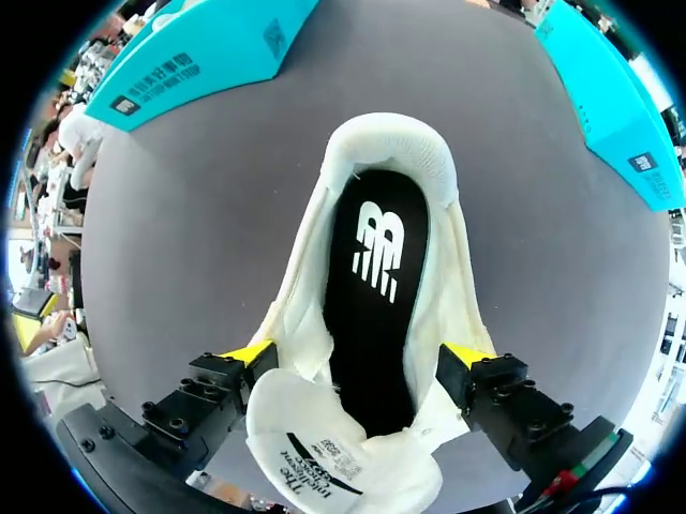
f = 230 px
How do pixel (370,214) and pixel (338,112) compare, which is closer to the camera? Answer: pixel (370,214)
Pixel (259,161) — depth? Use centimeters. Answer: 18.1 cm
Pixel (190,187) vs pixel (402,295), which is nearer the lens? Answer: pixel (402,295)
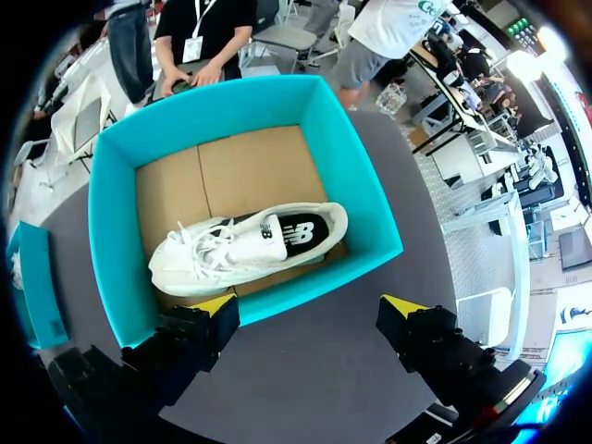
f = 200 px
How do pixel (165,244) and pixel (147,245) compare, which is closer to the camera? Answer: pixel (165,244)
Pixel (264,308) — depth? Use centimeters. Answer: 17.8 cm
